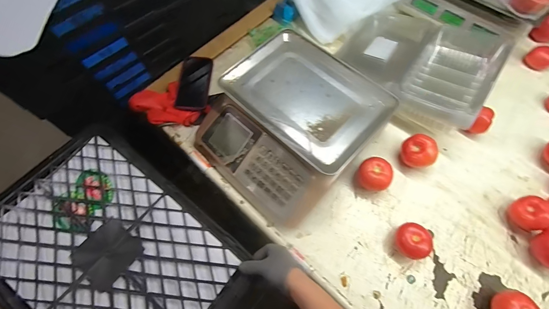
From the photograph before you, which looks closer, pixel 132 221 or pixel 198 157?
pixel 132 221

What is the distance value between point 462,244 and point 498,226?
0.090 m

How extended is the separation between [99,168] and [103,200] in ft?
0.235

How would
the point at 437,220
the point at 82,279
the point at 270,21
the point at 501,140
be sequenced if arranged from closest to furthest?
1. the point at 82,279
2. the point at 437,220
3. the point at 501,140
4. the point at 270,21

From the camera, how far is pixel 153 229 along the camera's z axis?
0.550 m

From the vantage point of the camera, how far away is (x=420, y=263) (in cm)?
55.0

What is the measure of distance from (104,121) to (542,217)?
100.2 centimetres

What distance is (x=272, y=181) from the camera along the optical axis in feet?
1.888

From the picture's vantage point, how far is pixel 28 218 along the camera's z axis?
0.555m

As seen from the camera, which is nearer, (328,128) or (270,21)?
(328,128)

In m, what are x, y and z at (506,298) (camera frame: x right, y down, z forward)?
(0.408, 0.253, 0.484)

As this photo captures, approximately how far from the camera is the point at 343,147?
21.20 inches

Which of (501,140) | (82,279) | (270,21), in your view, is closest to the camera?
(82,279)

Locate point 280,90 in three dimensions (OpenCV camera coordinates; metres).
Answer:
(0.013, -0.145, 0.619)

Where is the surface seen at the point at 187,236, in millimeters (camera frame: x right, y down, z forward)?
(-171, 161, 539)

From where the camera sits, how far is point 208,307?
0.500 metres

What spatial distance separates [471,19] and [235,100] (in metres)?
0.686

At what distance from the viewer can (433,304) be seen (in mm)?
521

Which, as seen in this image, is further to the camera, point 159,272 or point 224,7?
point 224,7

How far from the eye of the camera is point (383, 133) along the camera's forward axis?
653 millimetres

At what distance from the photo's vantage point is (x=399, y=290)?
0.531 meters

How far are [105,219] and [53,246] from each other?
0.334ft

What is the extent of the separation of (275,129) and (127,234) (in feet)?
1.192
